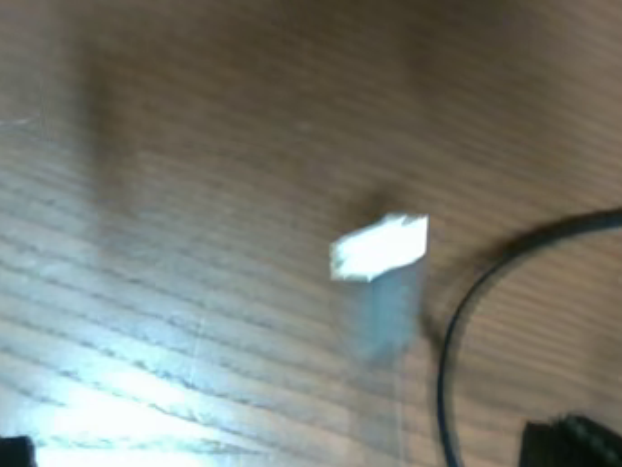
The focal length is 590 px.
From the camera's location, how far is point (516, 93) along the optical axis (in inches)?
6.90

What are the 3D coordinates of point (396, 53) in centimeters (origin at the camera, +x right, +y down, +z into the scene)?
(2.3, -5.0, 16.4)

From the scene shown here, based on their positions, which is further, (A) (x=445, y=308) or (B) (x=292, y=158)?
(A) (x=445, y=308)

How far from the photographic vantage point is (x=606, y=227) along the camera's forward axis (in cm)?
19.3

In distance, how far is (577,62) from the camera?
0.178 meters

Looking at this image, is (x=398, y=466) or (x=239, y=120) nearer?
(x=239, y=120)

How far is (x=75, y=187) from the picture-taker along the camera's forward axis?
0.498ft

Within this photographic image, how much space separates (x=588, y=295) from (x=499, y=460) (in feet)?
0.210

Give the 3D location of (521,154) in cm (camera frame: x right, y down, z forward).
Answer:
(6.3, -2.4, 18.0)

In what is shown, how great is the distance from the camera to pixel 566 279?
19.4 cm

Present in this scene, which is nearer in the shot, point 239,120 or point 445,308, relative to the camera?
point 239,120

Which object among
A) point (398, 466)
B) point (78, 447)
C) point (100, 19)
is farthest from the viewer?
point (398, 466)

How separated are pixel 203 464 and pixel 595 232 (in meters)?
0.144

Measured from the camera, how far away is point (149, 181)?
15.6cm

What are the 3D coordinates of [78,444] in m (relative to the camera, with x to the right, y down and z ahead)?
(-0.069, 0.062, 0.168)

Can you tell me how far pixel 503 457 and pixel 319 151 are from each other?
125 mm

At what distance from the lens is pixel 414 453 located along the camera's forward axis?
7.72 inches

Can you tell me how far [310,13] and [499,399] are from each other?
137 millimetres

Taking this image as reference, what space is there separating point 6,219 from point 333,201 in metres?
0.089

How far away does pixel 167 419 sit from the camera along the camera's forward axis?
0.173 meters

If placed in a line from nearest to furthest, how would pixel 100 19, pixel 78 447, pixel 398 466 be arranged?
pixel 100 19
pixel 78 447
pixel 398 466

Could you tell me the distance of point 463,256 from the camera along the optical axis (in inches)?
7.22

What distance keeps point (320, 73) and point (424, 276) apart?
6.8 centimetres
